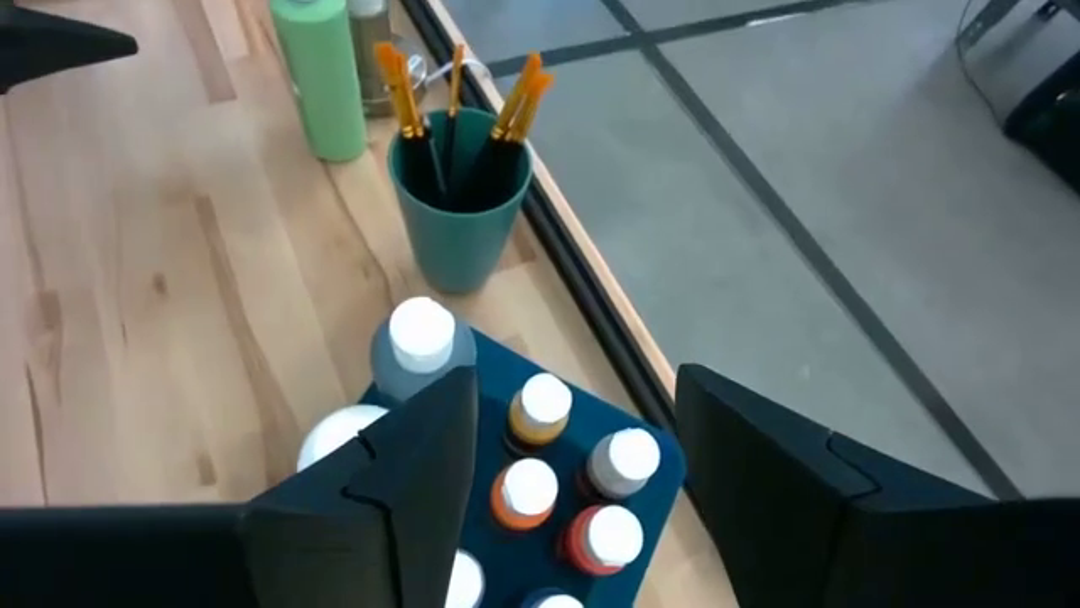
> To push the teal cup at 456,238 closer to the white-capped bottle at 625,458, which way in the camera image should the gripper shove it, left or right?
right
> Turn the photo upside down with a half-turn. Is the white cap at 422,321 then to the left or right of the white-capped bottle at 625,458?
right
